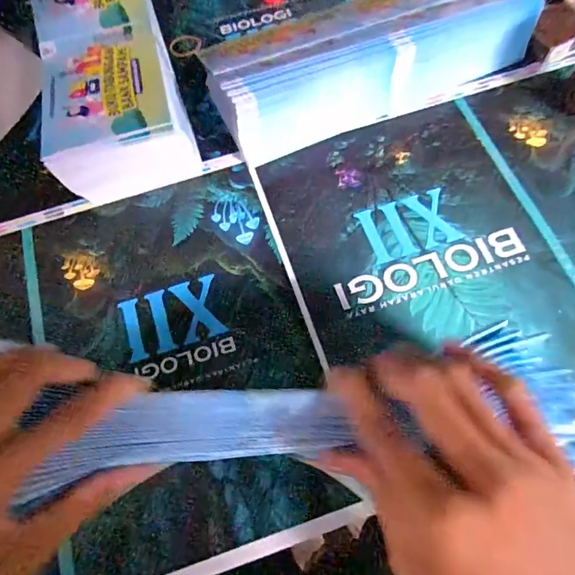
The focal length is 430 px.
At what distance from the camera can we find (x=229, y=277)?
372mm

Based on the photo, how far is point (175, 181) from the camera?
398 mm

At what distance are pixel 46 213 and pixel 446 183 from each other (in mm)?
372

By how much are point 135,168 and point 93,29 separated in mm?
163

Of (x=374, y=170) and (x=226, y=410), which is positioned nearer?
(x=226, y=410)

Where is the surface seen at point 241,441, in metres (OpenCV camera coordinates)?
(-0.024, 0.079, 0.222)

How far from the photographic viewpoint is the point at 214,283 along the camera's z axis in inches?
14.57

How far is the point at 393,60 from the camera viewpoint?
39.2 centimetres

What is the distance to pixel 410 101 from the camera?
0.429 metres

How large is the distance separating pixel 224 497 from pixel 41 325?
0.204 meters

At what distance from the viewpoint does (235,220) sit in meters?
0.393

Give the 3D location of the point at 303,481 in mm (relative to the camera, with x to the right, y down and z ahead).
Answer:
(11, 139, 312)

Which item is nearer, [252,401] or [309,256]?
[252,401]

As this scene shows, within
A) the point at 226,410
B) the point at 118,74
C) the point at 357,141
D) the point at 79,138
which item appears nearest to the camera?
the point at 226,410

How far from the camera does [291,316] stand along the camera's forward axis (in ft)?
1.170

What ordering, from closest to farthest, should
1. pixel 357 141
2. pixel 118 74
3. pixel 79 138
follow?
pixel 79 138, pixel 118 74, pixel 357 141

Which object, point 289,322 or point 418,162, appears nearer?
point 289,322

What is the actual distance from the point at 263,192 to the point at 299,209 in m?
0.039

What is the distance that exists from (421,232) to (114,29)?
34.6cm

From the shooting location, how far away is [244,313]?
1.179 ft

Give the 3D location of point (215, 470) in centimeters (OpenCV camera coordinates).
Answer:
(-5.3, 13.4, 31.9)

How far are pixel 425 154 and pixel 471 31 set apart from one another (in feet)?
0.379

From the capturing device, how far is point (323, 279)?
1.208 feet
